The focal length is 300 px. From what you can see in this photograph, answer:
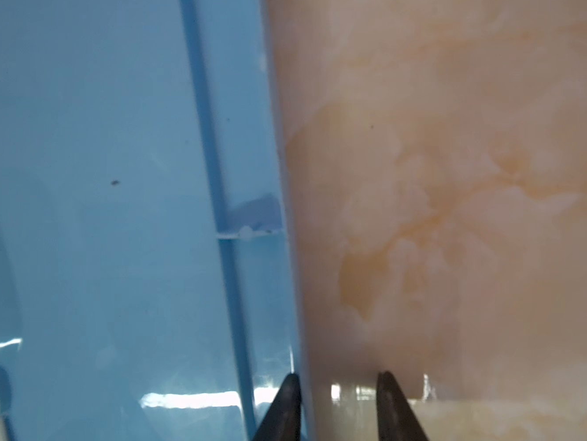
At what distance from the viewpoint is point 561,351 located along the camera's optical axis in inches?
3.14

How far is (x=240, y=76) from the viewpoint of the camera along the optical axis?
0.272 ft

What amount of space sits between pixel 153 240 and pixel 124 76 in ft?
0.14

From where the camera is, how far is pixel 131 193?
9.6 centimetres

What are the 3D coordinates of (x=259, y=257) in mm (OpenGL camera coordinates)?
(-9, -10, -90)

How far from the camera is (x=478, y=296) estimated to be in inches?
3.27

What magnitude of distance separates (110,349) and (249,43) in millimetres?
100

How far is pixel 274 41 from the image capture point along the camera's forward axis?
0.09 metres

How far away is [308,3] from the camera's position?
0.08 metres

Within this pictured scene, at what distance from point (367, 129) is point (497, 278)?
0.186 feet

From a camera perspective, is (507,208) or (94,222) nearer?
(507,208)

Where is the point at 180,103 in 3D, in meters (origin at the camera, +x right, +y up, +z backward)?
(-0.030, 0.030, -0.088)

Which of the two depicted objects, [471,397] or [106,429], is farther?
[106,429]

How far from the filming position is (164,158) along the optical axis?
9.2cm

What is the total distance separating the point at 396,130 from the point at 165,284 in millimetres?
82

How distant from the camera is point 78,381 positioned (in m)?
0.11

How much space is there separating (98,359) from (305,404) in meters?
0.07

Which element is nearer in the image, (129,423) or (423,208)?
(423,208)

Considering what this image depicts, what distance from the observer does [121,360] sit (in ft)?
0.35

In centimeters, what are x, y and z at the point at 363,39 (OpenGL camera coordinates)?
(1.9, 4.6, -7.9)

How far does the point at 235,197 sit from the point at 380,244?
0.147ft
